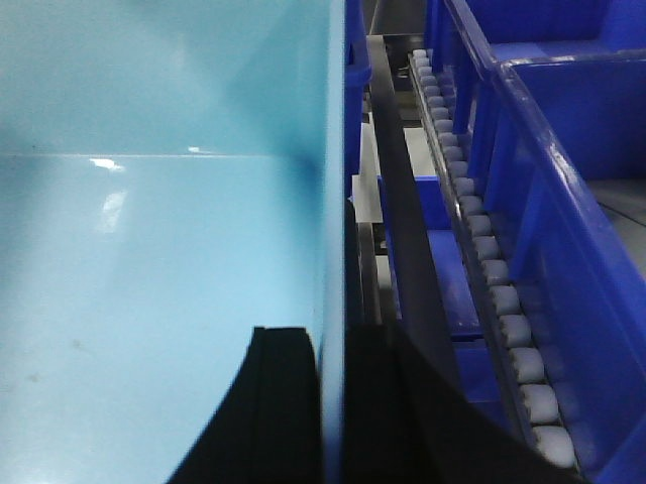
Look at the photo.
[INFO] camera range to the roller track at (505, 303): 46.9 cm.
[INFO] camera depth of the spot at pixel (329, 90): 15.4 cm.
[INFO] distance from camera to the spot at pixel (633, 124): 56.0 cm.
